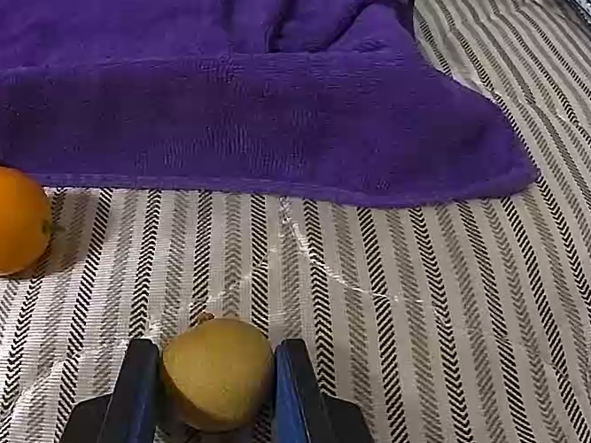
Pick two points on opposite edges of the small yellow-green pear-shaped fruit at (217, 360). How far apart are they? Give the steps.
Real span ≈ 2.5 cm
Edge pixels: (217, 316), (217, 432)
Span in the image = 432 - 316 = 116 px
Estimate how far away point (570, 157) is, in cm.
16.4
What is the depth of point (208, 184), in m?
0.165
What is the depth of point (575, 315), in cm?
12.6
